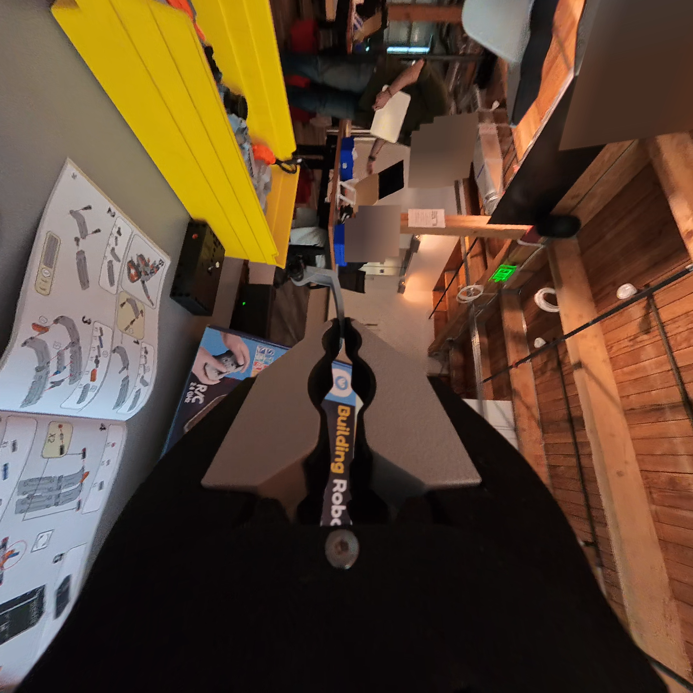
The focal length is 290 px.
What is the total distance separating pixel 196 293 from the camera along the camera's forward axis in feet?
1.141

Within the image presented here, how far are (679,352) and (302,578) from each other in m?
3.454

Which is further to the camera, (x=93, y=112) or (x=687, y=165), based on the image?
(x=687, y=165)

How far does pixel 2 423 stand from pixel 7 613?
12.5cm

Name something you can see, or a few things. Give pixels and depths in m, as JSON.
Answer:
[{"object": "instruction sheet", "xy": [86, 300], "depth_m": 0.223}, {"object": "grey table", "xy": [56, 123], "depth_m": 0.205}]

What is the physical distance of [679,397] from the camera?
2.264 metres

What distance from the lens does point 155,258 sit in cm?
30.8

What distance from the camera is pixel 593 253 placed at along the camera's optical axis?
10.454 ft

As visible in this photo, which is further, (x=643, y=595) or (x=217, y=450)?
(x=643, y=595)

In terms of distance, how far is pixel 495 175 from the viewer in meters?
4.115

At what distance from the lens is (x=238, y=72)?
14.88 inches

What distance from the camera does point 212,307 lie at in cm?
38.7

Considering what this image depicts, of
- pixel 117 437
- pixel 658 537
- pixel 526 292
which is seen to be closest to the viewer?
pixel 117 437

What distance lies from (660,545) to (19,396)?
3.811m

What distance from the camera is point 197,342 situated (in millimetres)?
398

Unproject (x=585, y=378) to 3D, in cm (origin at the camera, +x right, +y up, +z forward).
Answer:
(234.2, -31.6, 284.4)

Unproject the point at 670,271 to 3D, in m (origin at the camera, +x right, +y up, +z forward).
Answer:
(2.652, 0.615, 2.378)

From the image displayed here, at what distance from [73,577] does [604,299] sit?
4.077 m
